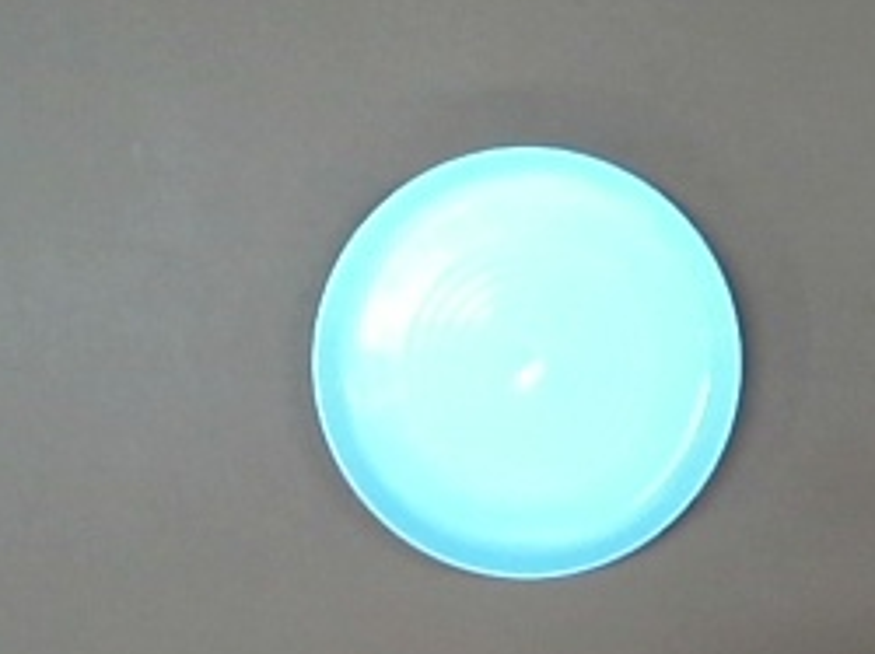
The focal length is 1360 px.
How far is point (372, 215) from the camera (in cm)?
60.1
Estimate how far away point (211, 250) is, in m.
0.61
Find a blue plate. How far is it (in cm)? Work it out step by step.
Position in the image: (526, 358)
Edge pixels: (313, 363), (743, 363)
Apparent size = 743 - 313 = 430 px
Physical size: about 18.7 cm
Depth = focal length * physical size / apparent size = 1360 * 18.7 / 430 = 59.1 cm
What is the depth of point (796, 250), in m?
0.59
